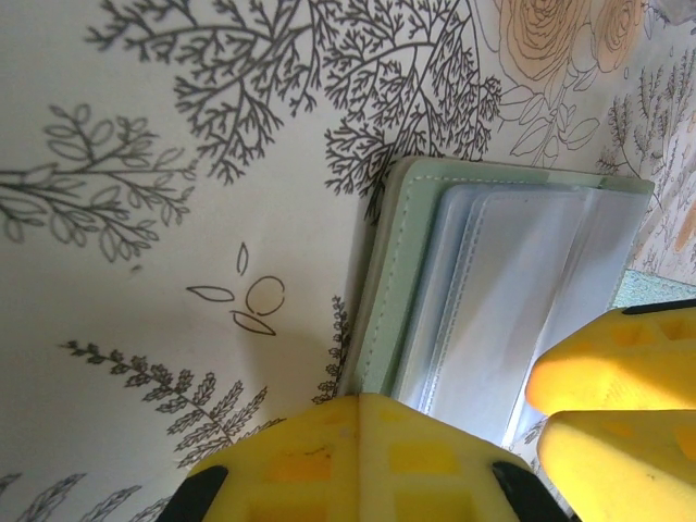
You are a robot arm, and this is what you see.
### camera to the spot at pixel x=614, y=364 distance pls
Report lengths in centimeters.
Approximately 11.0 centimeters.

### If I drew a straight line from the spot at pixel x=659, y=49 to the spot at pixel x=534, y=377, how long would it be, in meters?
Straight line: 0.121 meters.

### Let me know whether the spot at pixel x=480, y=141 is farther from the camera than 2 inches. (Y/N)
Y

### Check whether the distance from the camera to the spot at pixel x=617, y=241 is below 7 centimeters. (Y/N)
N

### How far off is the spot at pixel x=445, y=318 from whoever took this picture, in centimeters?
Somewhere near 10.3 centimeters.

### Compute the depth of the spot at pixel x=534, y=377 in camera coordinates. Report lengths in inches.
It's about 4.8 inches away.

